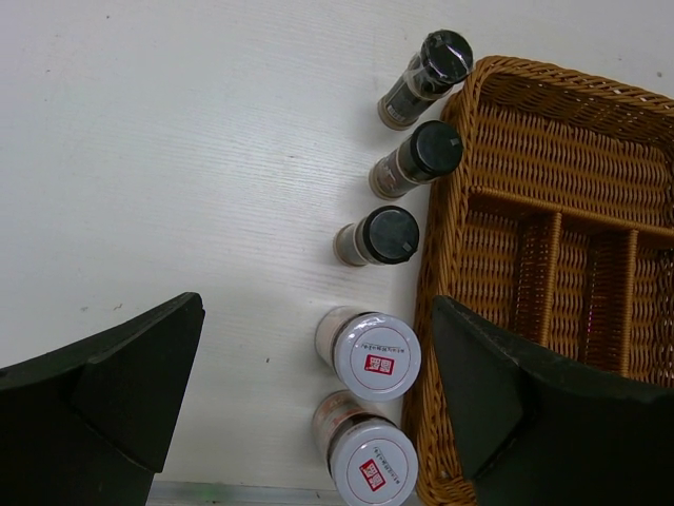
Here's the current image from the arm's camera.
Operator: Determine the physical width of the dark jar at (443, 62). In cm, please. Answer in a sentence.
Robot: The estimated width of the dark jar at (443, 62) is 3.5 cm.
